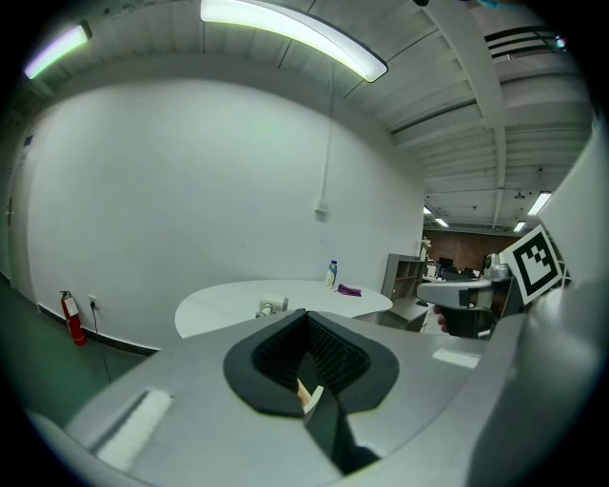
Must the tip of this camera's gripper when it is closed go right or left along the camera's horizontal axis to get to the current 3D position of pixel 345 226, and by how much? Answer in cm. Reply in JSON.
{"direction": "right", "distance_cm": 36.4}

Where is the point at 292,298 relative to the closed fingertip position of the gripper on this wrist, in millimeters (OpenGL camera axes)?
(-72, -257, -644)

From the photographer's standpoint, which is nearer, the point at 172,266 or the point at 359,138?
the point at 172,266

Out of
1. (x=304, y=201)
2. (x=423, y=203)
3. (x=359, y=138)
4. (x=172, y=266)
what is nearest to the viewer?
(x=172, y=266)

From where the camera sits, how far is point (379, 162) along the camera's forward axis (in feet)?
4.620

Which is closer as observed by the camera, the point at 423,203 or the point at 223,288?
the point at 223,288

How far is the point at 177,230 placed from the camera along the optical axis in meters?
0.705

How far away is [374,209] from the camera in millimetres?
1406

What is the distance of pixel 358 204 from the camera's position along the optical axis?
1.296 m

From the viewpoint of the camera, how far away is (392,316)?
4.397 ft

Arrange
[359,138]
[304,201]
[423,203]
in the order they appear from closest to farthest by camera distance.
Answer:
1. [304,201]
2. [359,138]
3. [423,203]

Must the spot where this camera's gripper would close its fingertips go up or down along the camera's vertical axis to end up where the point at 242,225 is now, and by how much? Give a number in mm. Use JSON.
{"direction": "up", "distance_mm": 156}

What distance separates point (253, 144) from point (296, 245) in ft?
2.603

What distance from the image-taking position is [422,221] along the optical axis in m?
2.017

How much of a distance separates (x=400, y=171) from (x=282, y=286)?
2.040 meters

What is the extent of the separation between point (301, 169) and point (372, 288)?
142.7cm

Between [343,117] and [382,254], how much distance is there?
60.44 inches

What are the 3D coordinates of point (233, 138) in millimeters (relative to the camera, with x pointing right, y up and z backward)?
(-476, 699, -787)

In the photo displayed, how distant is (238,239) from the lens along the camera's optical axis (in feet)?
2.877

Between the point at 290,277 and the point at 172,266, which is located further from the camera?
the point at 290,277

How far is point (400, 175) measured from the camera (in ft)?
5.331

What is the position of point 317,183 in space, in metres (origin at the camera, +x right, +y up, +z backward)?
(0.104, 0.468, -1.089)

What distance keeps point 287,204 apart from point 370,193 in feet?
2.995

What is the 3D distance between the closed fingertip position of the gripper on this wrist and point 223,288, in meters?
0.772

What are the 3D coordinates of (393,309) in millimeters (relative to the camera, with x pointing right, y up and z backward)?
(1014, -773, -1389)

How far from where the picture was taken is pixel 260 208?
92.1 cm

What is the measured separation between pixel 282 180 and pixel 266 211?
0.253m
